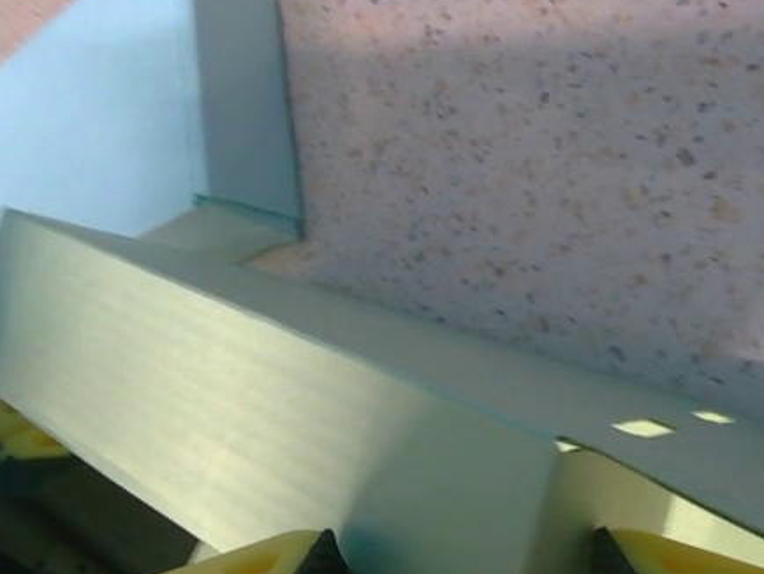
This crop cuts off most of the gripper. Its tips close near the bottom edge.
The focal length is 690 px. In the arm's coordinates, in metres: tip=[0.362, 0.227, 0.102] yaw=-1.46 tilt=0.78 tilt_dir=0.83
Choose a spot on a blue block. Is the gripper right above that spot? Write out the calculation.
Blue block: pixel (139, 111)
Spot straight below the gripper: (463, 564)
Gap right in the image: about -0.156 m
Gap up in the image: about 0.115 m
Image right, in the arm's axes = (cos(yaw), sin(yaw)) = (cos(-1.46), sin(-1.46)) = (0.111, -0.994)
Image up, in the arm's axes = (-sin(yaw), cos(yaw)) = (0.994, 0.111)
Move = gap right * image right + gap up * image up = -0.156 * (0.111, -0.994) + 0.115 * (0.994, 0.111) = (0.097, 0.168) m
Target = tip + move = (0.362, 0.227) + (0.097, 0.168) = (0.459, 0.395) m
Distance to move = sqrt(0.097^2 + 0.168^2) = 0.194 m
Lined up (within 0.02 m)? 0.194 >= 0.02, so no
